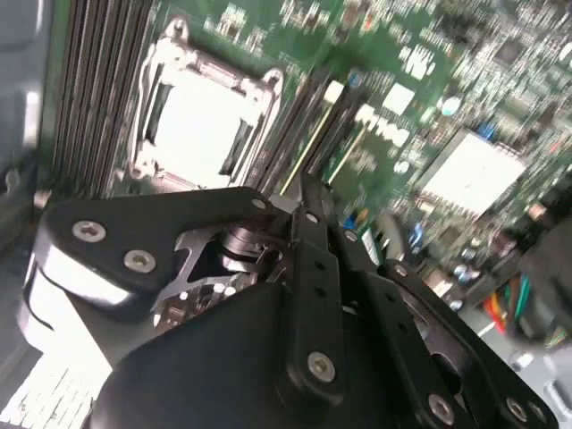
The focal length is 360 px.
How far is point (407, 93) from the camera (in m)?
0.195
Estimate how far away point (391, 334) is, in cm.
8.0
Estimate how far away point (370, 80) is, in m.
0.193
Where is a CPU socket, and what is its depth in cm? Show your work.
Pixel: (206, 115)
Endpoints: (139, 88), (260, 147)
Size in pixels = sqrt((260 - 139)^2 + (147 - 88)^2) = 135 px
Physical size ≈ 7.6 cm
Depth = focal length * physical size / size in pixels = 360 * 7.6 / 135 = 20.3 cm
